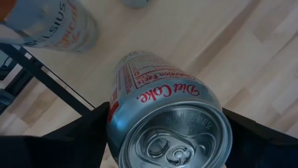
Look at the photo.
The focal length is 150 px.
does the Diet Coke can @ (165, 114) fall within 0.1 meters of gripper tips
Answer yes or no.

yes

